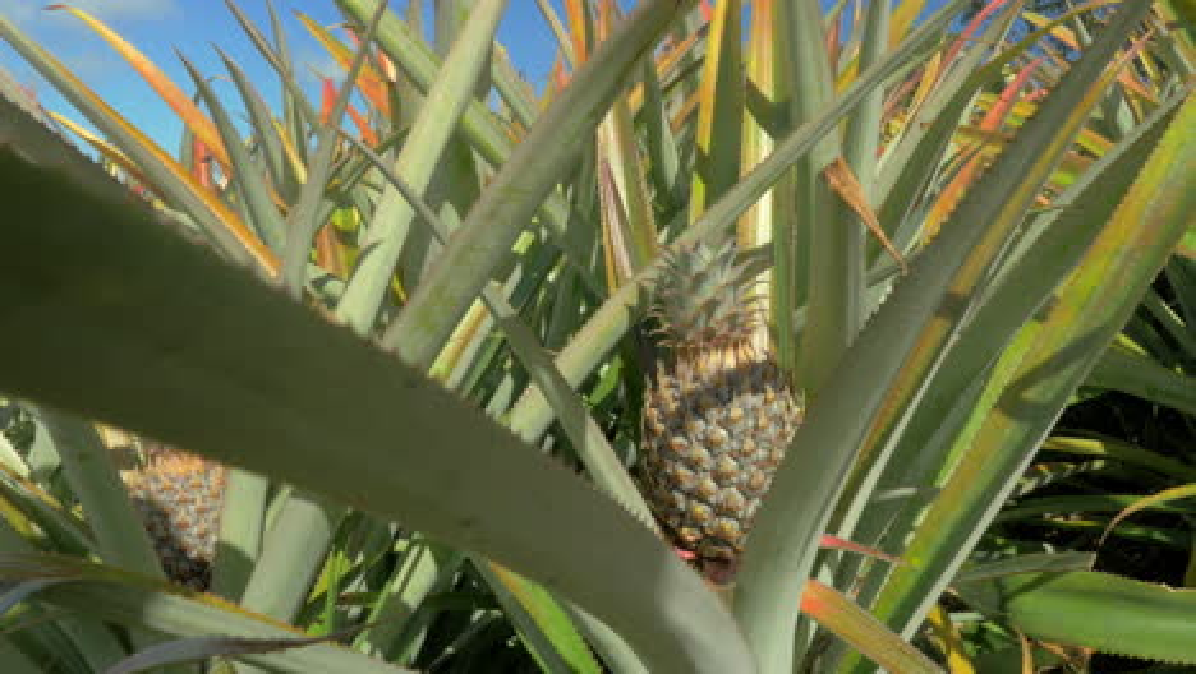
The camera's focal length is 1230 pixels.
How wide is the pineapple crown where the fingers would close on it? In reality, the pineapple crown is 7.3 cm wide.
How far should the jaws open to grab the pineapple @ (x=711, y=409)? The true width of the pineapple @ (x=711, y=409) is 11.0 cm.
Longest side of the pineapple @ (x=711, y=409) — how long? The real-world length of the pineapple @ (x=711, y=409) comes to approximately 23.1 cm.
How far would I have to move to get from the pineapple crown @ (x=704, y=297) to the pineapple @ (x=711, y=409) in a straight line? The straight-line distance between the pineapple crown @ (x=704, y=297) and the pineapple @ (x=711, y=409) is 8.0 cm.
